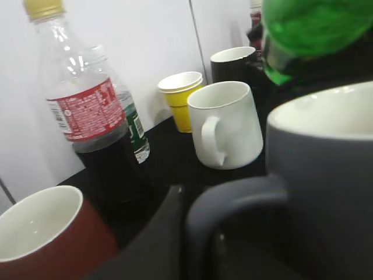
Q: Can I get the width of the white mug located at [224, 125], in centimeters?
A: 8.6 cm
Q: Which is farther from the spot the photo was taken from, the white mug located at [224, 125] or the black mug located at [233, 61]?
A: the black mug
Q: Can you measure the white mug located at [224, 125] to the black mug located at [233, 61], in centimeters?
A: 20.6 cm
